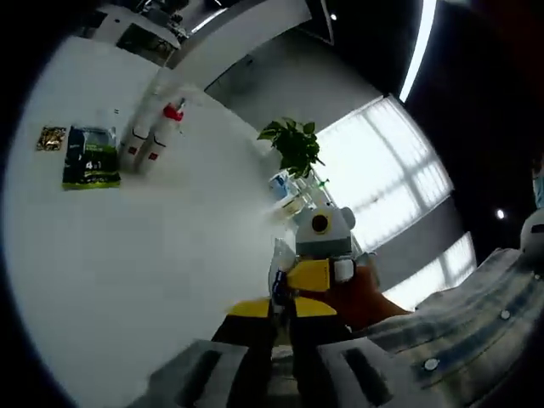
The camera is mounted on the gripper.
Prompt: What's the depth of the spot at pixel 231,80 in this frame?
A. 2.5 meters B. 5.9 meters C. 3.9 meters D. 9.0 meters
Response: A

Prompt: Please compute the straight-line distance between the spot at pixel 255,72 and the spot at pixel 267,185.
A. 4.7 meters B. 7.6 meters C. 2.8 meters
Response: C

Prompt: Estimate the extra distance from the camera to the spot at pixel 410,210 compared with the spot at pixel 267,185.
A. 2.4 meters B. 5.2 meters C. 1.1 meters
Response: C

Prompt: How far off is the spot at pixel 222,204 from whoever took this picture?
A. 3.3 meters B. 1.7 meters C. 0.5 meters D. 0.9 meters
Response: C

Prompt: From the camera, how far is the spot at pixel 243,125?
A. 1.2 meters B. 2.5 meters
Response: A

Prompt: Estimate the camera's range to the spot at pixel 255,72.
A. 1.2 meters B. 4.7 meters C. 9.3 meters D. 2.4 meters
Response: D

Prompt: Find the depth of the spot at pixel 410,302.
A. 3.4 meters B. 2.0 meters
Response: B

